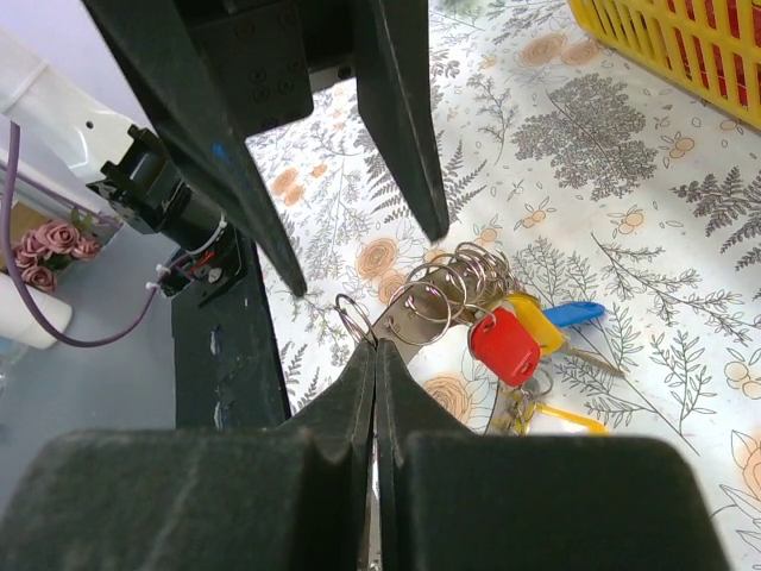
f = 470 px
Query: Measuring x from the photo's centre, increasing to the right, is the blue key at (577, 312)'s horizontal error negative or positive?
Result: positive
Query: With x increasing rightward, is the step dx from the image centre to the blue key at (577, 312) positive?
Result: yes
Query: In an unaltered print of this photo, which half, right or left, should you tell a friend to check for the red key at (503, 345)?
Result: right
